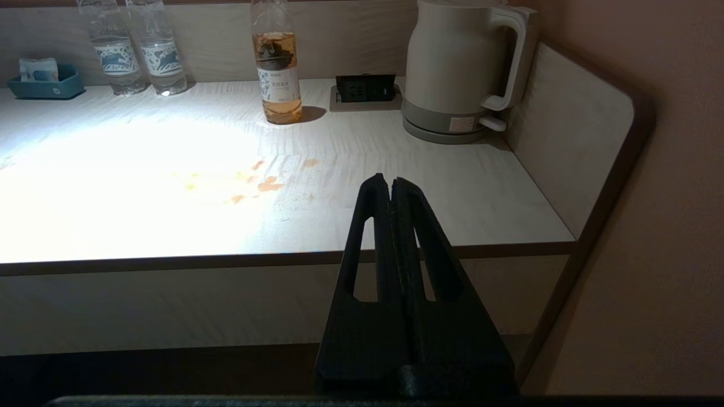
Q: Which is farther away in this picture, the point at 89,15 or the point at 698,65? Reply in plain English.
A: My answer is the point at 89,15.
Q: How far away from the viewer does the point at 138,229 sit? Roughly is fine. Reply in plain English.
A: Roughly 409 millimetres.
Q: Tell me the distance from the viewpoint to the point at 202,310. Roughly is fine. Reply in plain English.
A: Around 423 millimetres.
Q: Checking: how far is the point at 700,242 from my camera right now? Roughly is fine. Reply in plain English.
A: Roughly 276 millimetres from the viewpoint.
